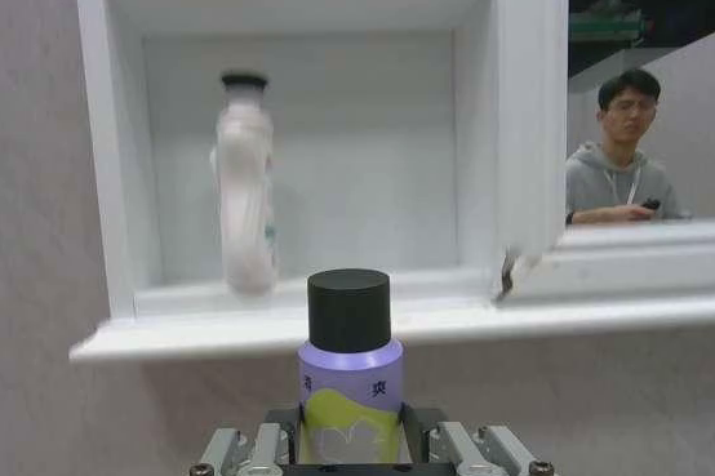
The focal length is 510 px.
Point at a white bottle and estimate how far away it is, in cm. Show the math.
Position in the image: (244, 183)
Endpoints: (242, 71), (244, 294)
Apparent size = √((244 - 242)² + (294 - 71)²) = 223 px
Physical size ≈ 15.1 cm
Distance from the camera = focal length · physical size / apparent size = 510 · 15.1 / 223 = 34.5 cm
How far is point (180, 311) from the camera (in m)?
0.37
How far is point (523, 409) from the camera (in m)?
0.49
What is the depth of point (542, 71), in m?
0.34
